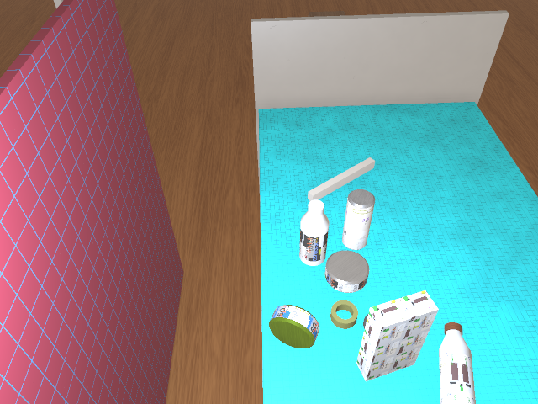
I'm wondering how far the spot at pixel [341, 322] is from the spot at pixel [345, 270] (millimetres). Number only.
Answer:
107
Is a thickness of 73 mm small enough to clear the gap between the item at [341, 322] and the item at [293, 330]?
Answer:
No.
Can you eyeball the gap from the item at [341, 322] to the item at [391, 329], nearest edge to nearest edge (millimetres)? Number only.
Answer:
64
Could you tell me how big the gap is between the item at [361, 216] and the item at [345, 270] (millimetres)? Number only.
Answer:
26
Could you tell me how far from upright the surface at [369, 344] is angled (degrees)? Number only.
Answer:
0
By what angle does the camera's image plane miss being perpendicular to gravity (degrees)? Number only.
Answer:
46
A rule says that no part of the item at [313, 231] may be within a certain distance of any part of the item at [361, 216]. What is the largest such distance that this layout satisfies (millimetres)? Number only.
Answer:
45
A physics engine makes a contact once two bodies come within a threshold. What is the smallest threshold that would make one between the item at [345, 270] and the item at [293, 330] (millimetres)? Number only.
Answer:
110
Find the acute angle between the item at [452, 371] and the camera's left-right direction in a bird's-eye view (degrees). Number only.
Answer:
77
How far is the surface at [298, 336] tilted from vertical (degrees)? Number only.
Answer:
0
